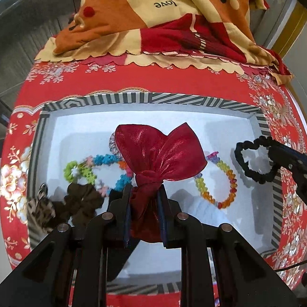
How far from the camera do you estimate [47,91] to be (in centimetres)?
19.7

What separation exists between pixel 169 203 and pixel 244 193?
14.7cm

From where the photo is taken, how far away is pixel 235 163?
0.184 meters

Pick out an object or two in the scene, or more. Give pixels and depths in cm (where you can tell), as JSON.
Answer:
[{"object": "white tray", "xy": [150, 97], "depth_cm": 17.0}, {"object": "rainbow bead bracelet", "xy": [216, 181]}, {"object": "shiny red bow", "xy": [157, 153], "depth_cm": 11.7}, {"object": "blue-green bead string", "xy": [97, 167]}, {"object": "brown scrunchie", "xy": [81, 203], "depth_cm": 13.5}, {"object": "leopard bow", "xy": [41, 210], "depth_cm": 9.8}]

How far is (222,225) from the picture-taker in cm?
6.7

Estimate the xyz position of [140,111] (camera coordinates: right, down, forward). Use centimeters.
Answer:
(-1.7, -5.6, 19.1)

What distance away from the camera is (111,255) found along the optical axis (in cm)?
10.8

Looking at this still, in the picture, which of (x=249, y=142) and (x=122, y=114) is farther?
(x=122, y=114)

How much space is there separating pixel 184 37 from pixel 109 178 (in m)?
0.306

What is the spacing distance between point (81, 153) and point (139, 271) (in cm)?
16.6

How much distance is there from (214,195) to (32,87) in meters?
0.367

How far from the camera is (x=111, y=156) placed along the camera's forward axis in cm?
16.2

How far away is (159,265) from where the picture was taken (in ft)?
0.450

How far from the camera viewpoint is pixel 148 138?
120 mm

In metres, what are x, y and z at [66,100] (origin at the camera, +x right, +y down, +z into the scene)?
(-0.109, -0.068, 0.151)

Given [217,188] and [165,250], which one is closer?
[165,250]

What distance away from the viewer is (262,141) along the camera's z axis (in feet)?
0.458

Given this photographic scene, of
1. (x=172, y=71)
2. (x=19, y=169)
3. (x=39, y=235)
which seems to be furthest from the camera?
(x=172, y=71)
